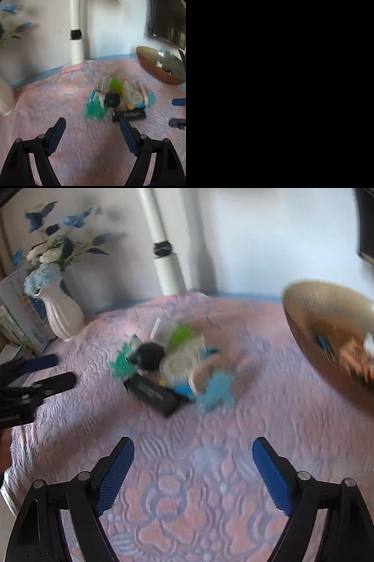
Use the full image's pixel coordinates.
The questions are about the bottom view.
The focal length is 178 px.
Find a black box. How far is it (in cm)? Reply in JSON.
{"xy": [153, 397], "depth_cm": 19.4}
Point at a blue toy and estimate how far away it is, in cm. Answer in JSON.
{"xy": [215, 394], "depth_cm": 17.0}
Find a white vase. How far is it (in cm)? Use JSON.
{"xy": [62, 312], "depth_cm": 30.6}
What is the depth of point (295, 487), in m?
0.061
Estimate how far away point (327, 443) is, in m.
0.132
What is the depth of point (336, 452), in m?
0.123
